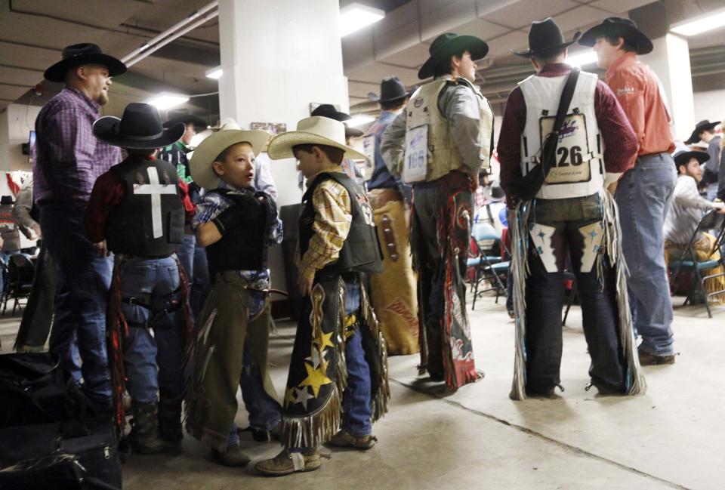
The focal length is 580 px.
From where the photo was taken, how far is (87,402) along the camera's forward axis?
2080 mm

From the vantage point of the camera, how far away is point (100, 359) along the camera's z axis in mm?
2793

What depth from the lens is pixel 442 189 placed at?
3.04 m

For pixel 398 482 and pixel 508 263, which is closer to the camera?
pixel 398 482

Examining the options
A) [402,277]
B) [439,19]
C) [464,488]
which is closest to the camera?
[464,488]

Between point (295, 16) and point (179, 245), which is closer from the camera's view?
point (179, 245)

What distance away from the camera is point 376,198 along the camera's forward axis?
391cm

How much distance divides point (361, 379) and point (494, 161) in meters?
9.37

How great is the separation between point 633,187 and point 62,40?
7000 millimetres

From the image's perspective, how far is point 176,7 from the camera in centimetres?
789

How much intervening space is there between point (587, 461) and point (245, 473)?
1.22m

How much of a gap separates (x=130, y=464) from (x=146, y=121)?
1380 millimetres

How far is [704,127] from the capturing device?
6461 mm

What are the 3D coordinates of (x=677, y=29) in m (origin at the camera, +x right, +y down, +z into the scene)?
(4.57, -3.13, 8.40)

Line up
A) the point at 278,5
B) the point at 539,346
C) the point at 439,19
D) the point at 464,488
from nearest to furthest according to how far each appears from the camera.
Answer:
the point at 464,488 → the point at 539,346 → the point at 278,5 → the point at 439,19

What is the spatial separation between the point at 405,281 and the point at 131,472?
84.0 inches

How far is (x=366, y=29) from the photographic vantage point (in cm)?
917

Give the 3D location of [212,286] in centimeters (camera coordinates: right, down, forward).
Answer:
(-60, 17, 232)

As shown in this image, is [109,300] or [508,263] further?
[508,263]

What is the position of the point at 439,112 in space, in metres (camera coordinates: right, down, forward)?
(0.41, -0.70, 3.07)

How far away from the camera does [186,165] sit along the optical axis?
159 inches

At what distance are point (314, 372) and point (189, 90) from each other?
10917mm

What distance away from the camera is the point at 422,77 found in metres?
3.34
